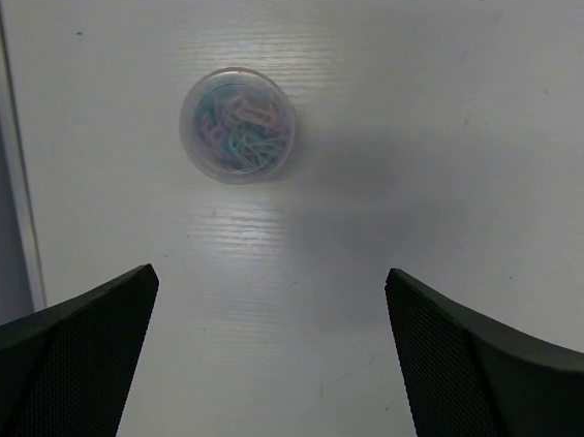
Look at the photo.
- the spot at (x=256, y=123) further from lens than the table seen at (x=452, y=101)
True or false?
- false
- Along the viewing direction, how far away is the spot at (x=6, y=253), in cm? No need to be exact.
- 29 centimeters
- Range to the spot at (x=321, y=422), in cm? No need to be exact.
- 31 centimeters
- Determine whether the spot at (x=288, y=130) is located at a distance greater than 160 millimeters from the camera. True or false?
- true
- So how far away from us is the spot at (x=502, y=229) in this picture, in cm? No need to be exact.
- 27 centimeters
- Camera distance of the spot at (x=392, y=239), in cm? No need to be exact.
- 27 centimeters
